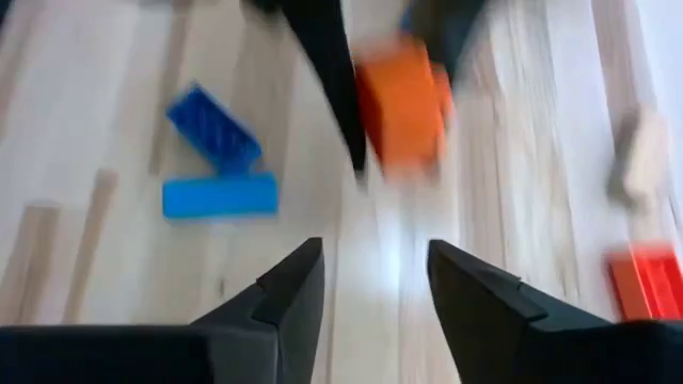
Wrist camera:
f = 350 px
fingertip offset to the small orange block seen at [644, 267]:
18.8 cm to the right / 7.2 cm down / 10.3 cm forward
